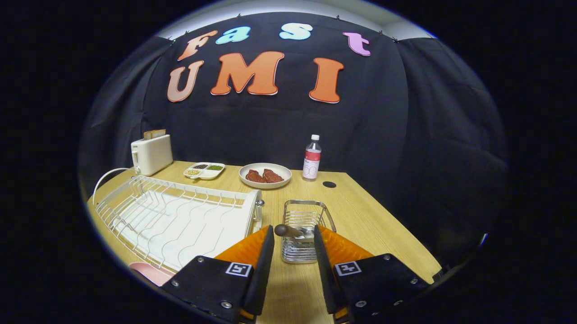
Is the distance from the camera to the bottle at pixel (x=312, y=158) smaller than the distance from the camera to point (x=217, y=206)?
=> No
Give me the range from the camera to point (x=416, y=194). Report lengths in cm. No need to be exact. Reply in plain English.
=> From where the picture was taken, point (x=416, y=194) is about 50cm away.
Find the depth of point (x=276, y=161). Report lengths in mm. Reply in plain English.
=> Point (x=276, y=161) sits 698mm from the camera.
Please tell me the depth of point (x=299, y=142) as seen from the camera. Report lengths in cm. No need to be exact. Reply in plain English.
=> The camera is separated from point (x=299, y=142) by 67cm.
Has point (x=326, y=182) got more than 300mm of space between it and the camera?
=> Yes
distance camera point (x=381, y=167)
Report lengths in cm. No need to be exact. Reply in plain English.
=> In camera coordinates, point (x=381, y=167) has a depth of 71cm.
